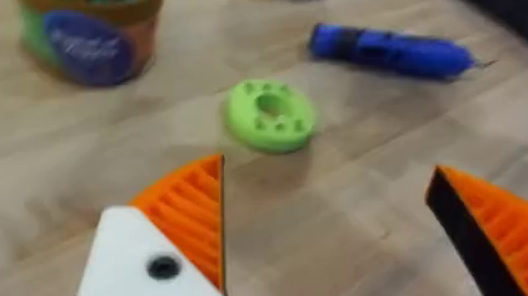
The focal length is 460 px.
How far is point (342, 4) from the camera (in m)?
0.670
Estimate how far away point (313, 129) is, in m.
0.466
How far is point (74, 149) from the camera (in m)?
0.385
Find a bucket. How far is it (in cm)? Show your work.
Location: (89, 38)
Edge pixels: (19, 8), (160, 8)
Size in the image = 160 - 19 = 141 px
True size ≈ 11.8 cm
Distance = focal length × true size / size in the image = 460 × 11.8 / 141 = 38.5 cm
